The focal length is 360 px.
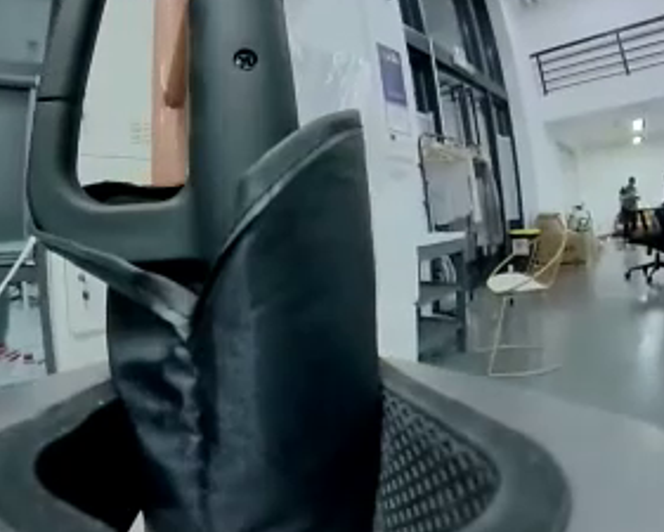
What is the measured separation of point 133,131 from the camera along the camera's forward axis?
2.674 ft

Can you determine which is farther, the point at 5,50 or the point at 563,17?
the point at 563,17

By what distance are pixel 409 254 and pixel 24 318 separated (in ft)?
6.531

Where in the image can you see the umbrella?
(249, 457)

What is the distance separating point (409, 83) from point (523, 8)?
515.4 centimetres

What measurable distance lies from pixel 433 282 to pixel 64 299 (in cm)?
221.5

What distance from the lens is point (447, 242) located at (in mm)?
2140

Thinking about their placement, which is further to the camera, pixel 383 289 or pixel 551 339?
pixel 551 339

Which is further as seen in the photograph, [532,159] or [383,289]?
[532,159]

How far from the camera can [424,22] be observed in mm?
3285

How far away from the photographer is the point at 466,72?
3.966 m

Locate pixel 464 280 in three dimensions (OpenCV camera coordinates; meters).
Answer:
(0.889, 0.111, 2.428)

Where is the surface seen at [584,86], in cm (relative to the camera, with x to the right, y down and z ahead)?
(437.6, -271.7, 500.1)

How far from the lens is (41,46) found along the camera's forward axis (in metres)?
1.144

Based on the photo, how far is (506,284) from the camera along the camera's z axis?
82.35 inches

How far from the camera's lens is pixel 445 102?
375.3 cm

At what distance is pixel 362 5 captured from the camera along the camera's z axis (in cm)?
220.0

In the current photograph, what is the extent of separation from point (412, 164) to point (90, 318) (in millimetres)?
2364
